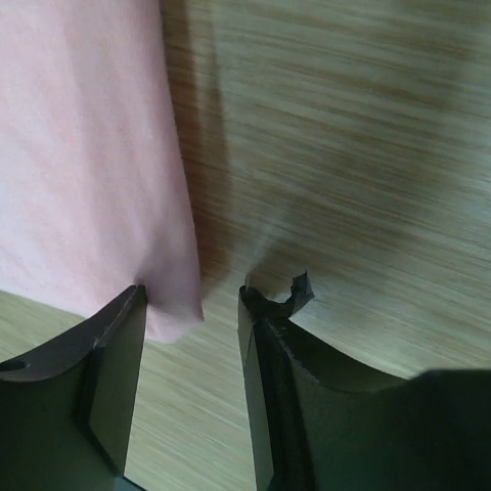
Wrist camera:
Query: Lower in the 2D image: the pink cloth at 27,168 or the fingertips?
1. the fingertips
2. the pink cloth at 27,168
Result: 1
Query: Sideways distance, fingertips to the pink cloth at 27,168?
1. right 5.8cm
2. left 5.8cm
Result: 2
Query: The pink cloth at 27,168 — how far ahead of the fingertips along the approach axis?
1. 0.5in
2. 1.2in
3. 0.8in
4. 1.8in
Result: 2
